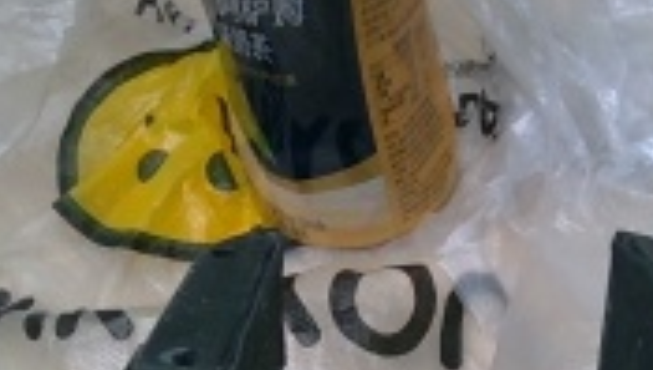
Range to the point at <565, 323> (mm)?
185
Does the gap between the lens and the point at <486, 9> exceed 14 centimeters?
yes
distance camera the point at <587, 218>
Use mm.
200
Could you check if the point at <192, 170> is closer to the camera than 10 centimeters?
no
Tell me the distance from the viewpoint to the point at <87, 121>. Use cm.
25.2
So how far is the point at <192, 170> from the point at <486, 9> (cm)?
9.2
